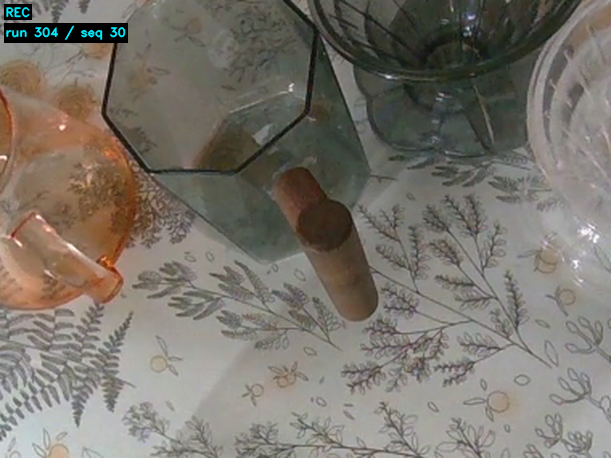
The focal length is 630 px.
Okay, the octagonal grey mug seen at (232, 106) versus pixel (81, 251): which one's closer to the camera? Closer: pixel (81, 251)
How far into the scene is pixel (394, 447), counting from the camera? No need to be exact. Depth: 27 centimetres.
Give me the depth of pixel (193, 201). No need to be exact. 24 centimetres from the camera.
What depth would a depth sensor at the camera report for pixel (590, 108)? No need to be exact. I'd estimate 24 centimetres.
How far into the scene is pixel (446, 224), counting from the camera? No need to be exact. Somewhere near 29 centimetres.
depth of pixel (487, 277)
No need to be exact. About 28 centimetres.
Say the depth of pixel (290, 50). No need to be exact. 26 centimetres or so.
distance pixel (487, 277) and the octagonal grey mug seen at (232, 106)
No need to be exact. Somewhere around 15 centimetres.
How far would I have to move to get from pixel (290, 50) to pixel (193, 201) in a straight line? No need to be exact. Around 7 centimetres, point to point.
